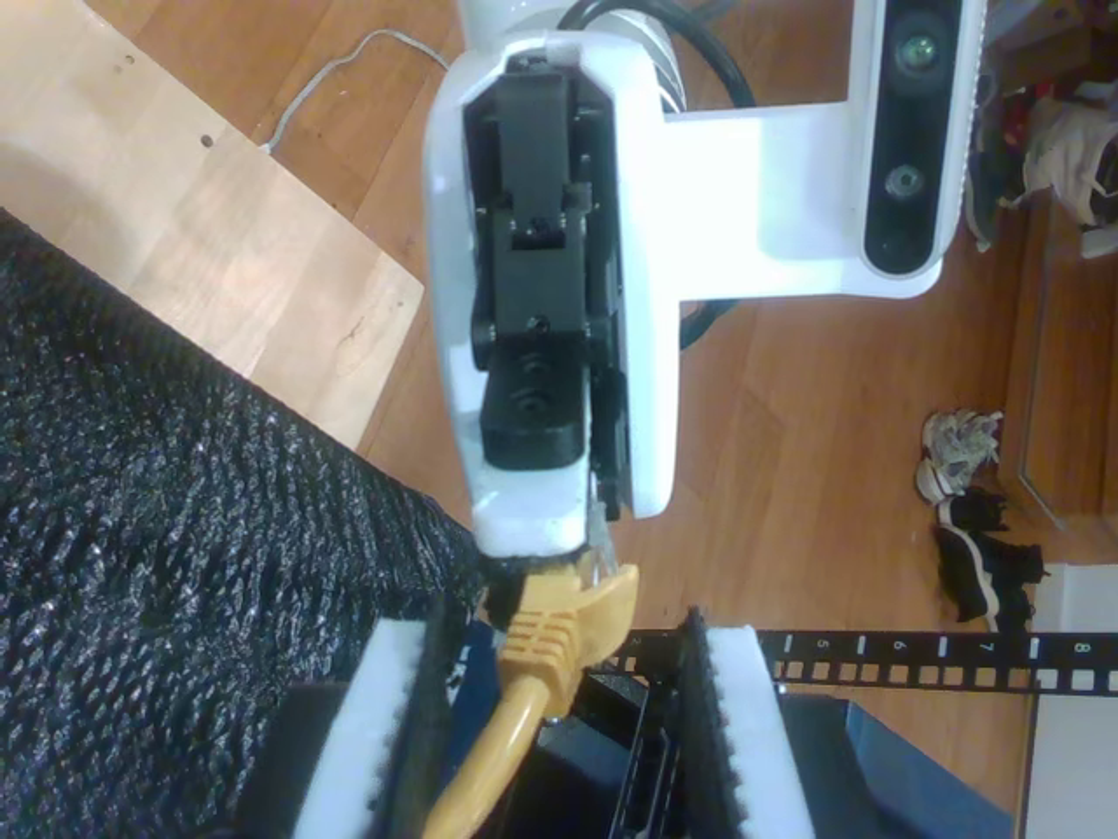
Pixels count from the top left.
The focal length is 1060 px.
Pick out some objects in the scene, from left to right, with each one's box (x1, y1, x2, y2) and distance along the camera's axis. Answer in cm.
- black bubble wrap: [0, 210, 479, 837]; 53.2 cm
- black ruler strip: [758, 631, 1118, 696]; 50.6 cm
- white sneaker: [915, 411, 1003, 505]; 340.2 cm
- black shoe: [933, 524, 1001, 631]; 340.8 cm
- black shoe: [936, 488, 1008, 531]; 349.5 cm

